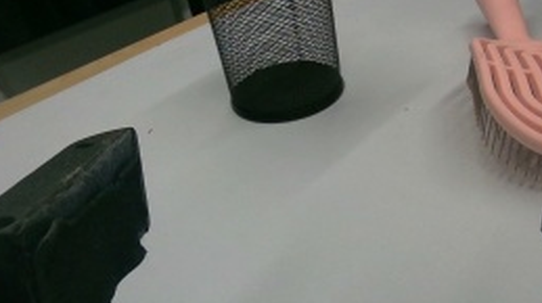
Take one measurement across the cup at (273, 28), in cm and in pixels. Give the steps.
Physical size ≈ 7.6 cm
Edges: (217, 46), (331, 11)
Apparent size = √((331 - 217)² + (46 - 11)²) = 119 px
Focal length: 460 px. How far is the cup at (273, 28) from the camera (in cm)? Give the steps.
Distance from the camera = focal length × physical size / apparent size = 460 × 7.6 / 119 = 29.4 cm
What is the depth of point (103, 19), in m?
1.693
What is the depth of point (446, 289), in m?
0.183
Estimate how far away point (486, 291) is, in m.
0.180
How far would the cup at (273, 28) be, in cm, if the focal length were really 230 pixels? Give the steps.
Distance from the camera = focal length × physical size / apparent size = 230 × 7.6 / 119 = 14.7 cm
